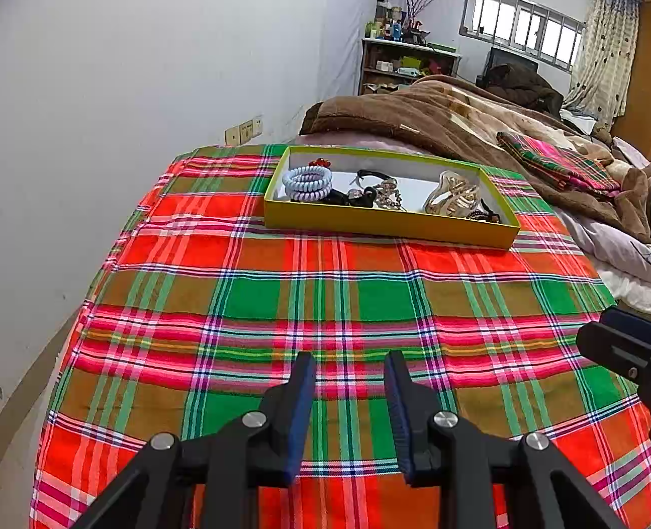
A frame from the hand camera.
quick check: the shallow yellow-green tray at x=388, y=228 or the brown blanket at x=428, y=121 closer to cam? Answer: the shallow yellow-green tray
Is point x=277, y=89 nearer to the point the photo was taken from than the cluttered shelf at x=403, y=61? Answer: yes
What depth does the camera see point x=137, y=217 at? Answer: 0.327 meters
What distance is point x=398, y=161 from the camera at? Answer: 0.406 meters
